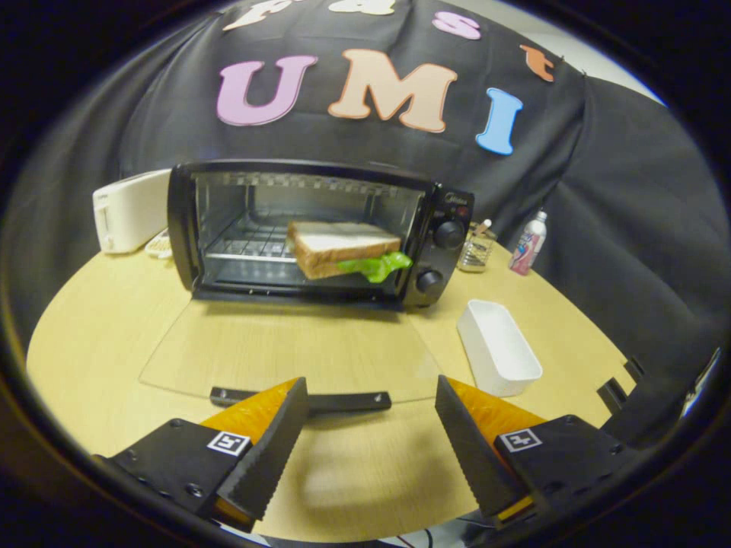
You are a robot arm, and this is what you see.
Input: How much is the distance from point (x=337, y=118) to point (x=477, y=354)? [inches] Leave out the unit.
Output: 26.7
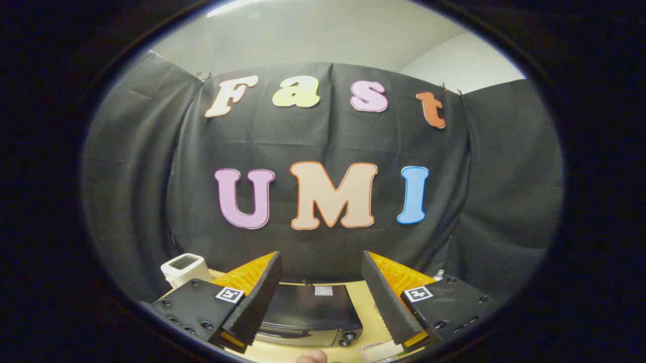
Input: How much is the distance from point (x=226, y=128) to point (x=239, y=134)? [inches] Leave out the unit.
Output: 3.8
